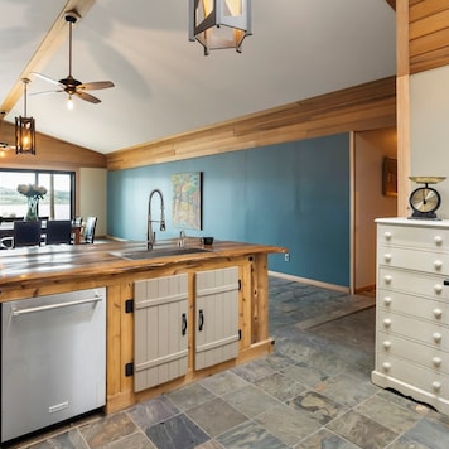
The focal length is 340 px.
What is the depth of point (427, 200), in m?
2.356
